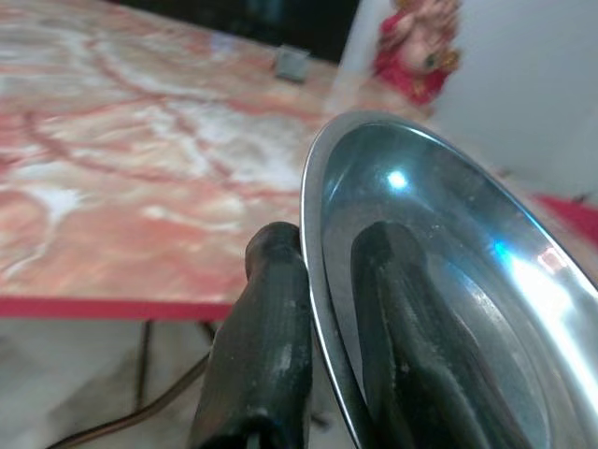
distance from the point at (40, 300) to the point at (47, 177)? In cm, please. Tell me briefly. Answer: About 12.0 cm.
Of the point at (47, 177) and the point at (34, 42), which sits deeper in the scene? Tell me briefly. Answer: Farther: the point at (34, 42)
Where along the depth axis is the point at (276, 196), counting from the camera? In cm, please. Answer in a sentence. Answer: The depth is 35.9 cm.
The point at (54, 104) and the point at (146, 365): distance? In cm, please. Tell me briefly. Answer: Around 60.9 cm.
